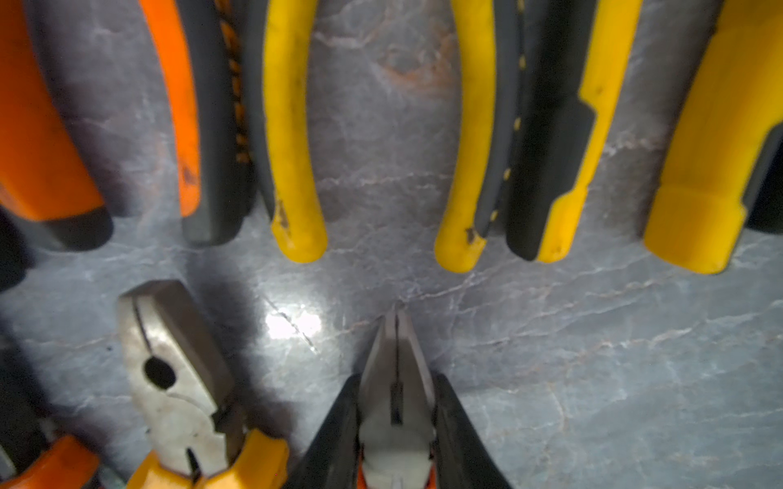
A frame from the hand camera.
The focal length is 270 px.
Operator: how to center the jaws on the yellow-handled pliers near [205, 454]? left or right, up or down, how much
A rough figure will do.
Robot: left by 2 in; down by 0 in
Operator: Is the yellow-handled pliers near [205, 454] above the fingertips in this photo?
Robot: no
